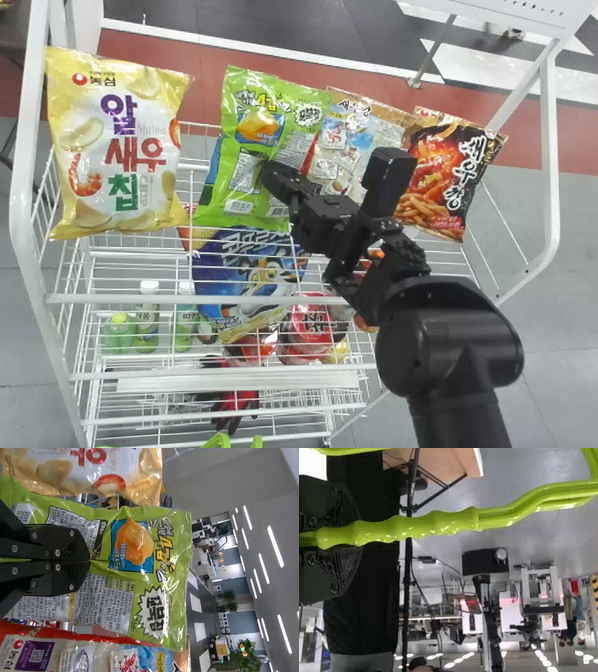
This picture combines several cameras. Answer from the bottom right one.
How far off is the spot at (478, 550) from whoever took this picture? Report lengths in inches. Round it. roughly 135 inches
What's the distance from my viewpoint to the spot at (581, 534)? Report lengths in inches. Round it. roughly 122 inches
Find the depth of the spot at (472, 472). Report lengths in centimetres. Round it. roughly 153 centimetres
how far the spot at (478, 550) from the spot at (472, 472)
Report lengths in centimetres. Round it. roughly 194 centimetres
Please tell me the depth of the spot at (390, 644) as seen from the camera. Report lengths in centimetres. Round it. roughly 123 centimetres
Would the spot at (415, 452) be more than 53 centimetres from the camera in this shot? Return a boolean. true
